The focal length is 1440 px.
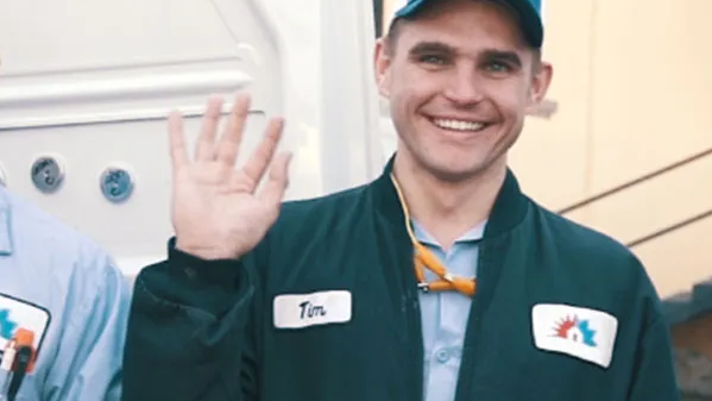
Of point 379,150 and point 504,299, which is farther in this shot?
point 379,150

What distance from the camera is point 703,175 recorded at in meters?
11.1

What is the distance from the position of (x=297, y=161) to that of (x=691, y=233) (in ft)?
26.6

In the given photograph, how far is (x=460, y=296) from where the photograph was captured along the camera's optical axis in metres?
2.47

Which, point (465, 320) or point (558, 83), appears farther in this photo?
point (558, 83)

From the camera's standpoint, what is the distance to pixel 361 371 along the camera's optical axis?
93.8 inches

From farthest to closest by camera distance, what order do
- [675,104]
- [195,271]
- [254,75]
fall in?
[675,104] > [254,75] > [195,271]

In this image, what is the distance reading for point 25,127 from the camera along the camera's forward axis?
405 centimetres

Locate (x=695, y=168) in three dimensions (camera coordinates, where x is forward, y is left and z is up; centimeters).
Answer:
(1112, -265, 25)

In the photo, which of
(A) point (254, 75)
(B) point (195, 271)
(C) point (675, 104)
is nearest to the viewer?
(B) point (195, 271)

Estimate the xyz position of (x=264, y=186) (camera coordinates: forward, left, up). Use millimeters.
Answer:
(2309, 145, 23)

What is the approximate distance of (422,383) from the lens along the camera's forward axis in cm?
237

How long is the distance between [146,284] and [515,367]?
2.02 feet

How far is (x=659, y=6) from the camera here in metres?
11.2

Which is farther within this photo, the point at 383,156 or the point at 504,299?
the point at 383,156

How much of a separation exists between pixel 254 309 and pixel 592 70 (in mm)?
9140

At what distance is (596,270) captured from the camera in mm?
2493

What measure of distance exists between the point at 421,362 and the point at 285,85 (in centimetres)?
143

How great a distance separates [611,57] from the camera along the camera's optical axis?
11.3m

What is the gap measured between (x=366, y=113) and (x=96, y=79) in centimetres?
74

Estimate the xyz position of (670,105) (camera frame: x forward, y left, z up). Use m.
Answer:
(11.16, -2.46, 0.74)

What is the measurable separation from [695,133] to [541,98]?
8.69m

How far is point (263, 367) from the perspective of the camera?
8.02ft
